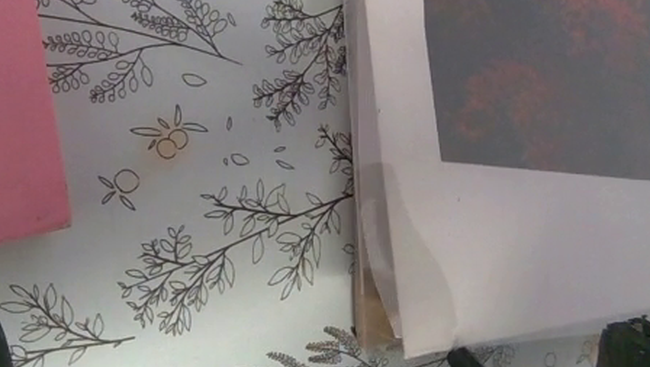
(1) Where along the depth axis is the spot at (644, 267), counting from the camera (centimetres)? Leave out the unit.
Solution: 26.8
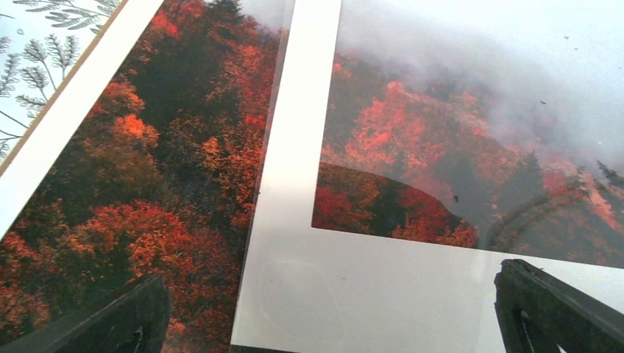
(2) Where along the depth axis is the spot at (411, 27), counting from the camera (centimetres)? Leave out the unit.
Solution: 17.6
